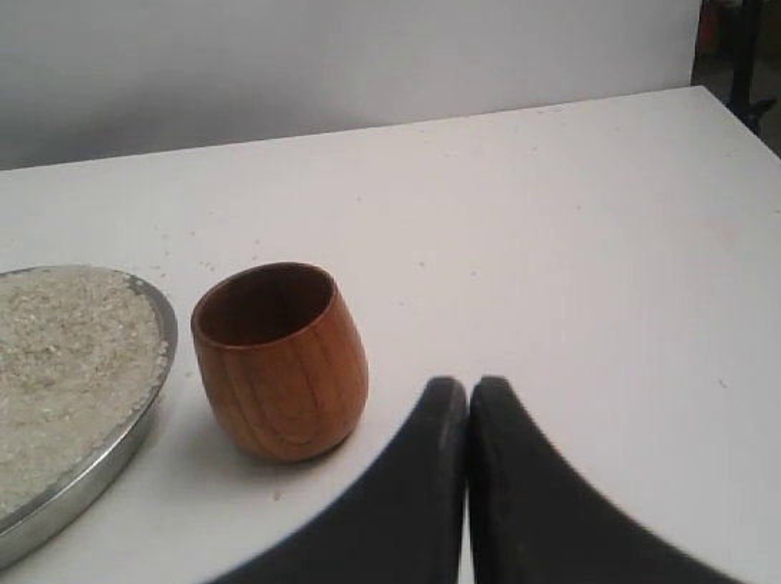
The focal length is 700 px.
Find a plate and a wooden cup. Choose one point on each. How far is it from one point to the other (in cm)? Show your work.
Plate: pixel (89, 485), depth ≈ 32.6 cm
Wooden cup: pixel (283, 362), depth ≈ 30.8 cm
Gap in the image plane ≈ 10.9 cm
Depth gap = 32.6 − 30.8 = 1.8 cm
Straight-line distance = √(gap in the image plane² + depth gap²) = √(10.9² + 1.8²) = 11.0 cm
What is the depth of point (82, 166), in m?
0.685
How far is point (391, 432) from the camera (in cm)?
35.9
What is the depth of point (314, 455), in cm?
34.9
